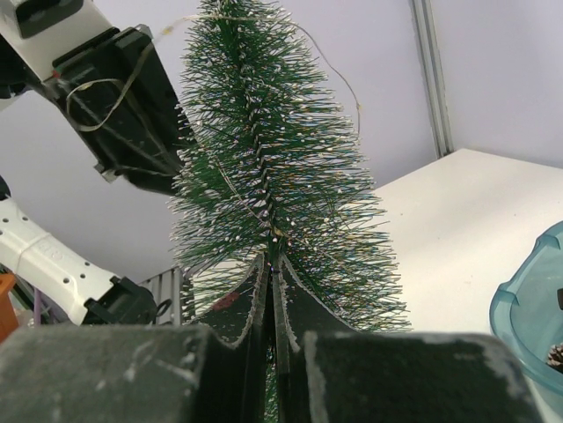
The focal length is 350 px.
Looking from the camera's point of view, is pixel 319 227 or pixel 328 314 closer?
pixel 328 314

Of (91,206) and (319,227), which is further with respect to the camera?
(91,206)

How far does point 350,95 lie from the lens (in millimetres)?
790

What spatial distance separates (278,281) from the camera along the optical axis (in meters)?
0.109

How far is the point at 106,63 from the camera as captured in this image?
0.213m

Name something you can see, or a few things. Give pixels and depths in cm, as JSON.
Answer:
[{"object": "tree", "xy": [295, 132], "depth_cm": 14.4}]

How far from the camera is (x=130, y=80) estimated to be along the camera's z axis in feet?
0.720

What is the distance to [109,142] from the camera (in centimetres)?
24.0

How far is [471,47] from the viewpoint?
692 millimetres

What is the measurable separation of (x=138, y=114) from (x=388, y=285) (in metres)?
0.191

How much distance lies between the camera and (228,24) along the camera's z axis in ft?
0.448

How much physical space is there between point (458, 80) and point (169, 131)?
74.5 centimetres

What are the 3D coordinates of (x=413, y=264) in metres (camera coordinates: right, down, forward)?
(0.203, 0.078, 0.532)

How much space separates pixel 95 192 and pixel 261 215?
0.678m

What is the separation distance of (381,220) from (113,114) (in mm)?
549

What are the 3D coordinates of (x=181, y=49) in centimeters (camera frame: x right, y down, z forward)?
(-19.8, -32.6, 68.0)

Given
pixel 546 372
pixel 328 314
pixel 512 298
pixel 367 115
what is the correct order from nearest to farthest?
pixel 328 314, pixel 546 372, pixel 512 298, pixel 367 115

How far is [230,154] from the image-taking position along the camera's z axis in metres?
0.142
